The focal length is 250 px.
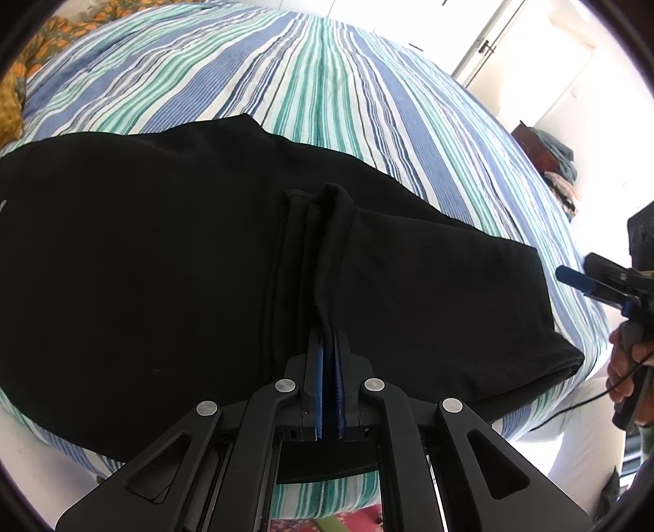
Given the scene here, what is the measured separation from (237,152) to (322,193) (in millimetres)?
69

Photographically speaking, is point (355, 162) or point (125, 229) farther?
point (355, 162)

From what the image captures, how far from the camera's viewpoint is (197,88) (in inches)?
8.34

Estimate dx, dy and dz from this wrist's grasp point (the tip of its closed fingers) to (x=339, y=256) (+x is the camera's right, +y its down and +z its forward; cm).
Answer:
(0.9, -4.3, 1.1)

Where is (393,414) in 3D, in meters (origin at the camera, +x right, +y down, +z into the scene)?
(0.019, 0.040, 0.061)

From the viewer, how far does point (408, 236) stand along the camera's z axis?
0.171m

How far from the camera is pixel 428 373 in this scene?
12.7 centimetres

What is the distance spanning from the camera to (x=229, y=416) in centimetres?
6.4

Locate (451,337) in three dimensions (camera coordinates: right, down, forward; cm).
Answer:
(8.2, 4.3, 14.5)

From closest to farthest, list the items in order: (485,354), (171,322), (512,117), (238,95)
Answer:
(171,322)
(485,354)
(238,95)
(512,117)

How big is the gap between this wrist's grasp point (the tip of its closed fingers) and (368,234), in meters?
0.070

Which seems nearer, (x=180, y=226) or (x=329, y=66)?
(x=180, y=226)

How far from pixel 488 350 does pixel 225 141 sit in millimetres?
247

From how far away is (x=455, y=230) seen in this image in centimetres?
19.6

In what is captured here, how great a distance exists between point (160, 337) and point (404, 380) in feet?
0.407

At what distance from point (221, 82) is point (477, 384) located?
15.52 inches

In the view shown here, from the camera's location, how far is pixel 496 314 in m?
0.169

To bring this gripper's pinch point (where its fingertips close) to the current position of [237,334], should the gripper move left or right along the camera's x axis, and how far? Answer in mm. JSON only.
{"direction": "left", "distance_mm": 41}

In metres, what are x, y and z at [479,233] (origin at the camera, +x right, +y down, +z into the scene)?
(0.150, -0.036, 0.210)

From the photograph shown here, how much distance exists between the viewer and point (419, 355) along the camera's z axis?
0.131 m

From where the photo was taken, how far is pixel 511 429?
0.135 m

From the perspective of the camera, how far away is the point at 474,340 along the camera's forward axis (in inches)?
5.90

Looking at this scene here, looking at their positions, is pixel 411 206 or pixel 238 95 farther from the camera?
pixel 238 95

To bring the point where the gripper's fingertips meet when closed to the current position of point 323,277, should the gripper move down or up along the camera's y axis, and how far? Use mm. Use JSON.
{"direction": "up", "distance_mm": 31}

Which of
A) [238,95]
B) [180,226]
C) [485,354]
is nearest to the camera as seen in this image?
[180,226]

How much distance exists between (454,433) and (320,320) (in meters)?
0.077

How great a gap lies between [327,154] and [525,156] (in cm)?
93.8
